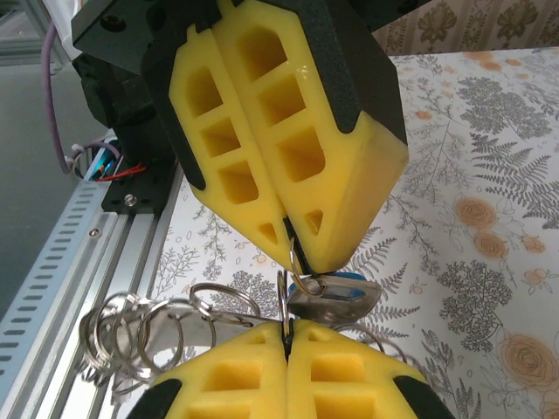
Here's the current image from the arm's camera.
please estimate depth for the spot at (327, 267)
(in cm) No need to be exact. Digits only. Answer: 8
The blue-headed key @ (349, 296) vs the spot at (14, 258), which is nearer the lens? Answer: blue-headed key @ (349, 296)
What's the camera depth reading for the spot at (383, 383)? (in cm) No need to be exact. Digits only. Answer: 6
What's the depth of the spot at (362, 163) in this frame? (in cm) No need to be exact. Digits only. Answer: 7
